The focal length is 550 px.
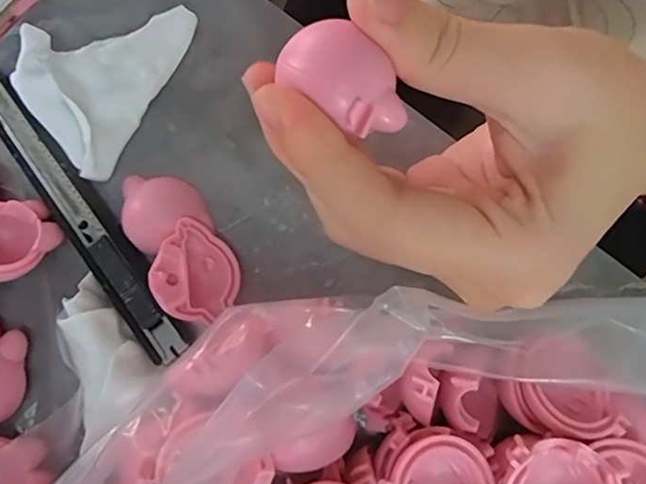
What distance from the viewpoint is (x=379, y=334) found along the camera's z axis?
0.475ft

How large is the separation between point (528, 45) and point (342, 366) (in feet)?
0.301

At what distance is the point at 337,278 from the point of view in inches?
7.64

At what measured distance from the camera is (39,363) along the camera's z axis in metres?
0.194

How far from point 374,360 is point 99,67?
0.150 m

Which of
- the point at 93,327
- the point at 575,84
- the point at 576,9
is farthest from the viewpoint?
the point at 576,9

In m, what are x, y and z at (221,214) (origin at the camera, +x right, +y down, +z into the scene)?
(-0.037, -0.010, 0.199)

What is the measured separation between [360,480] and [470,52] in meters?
0.118

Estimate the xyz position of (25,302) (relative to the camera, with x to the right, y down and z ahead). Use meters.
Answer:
(-0.105, 0.021, 0.198)

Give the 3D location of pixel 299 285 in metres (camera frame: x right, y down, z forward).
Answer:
(-0.008, 0.015, 0.195)

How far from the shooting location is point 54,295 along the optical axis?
19.7cm

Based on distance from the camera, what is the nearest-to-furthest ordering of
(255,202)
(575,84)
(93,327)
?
1. (575,84)
2. (93,327)
3. (255,202)

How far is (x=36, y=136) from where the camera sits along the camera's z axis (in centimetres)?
20.0

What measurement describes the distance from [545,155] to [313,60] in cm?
6.2

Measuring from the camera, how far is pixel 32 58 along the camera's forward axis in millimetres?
196

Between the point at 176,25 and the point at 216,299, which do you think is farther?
the point at 176,25

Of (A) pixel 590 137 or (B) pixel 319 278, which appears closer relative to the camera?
(A) pixel 590 137

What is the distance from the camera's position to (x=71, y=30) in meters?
0.213

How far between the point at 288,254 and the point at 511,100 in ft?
0.308

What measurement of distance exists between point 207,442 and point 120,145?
113 mm

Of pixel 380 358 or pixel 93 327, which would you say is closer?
pixel 380 358

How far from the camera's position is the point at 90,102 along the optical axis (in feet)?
0.657

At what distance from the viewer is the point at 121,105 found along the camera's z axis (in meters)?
0.203
